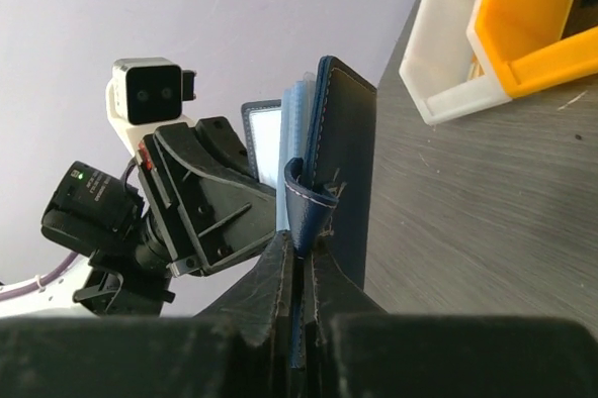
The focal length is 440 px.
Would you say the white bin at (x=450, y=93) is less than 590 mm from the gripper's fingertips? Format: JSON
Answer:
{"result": true}
